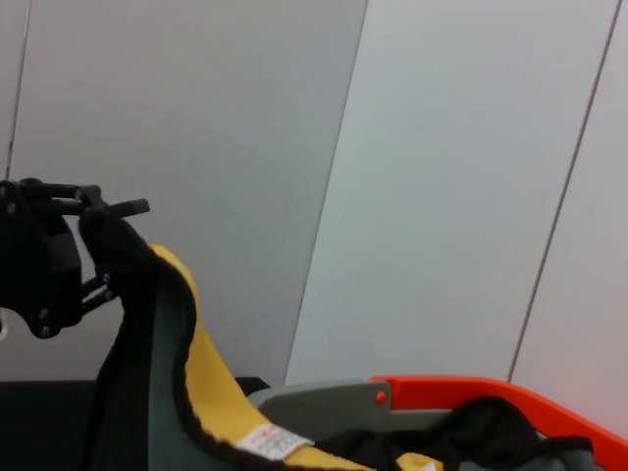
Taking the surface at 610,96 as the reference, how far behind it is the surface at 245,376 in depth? around 0.322 m
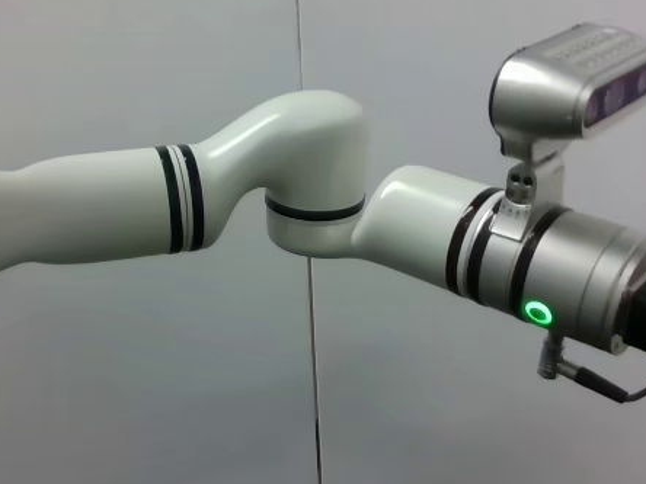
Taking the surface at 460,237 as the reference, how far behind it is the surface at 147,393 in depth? around 0.259 m
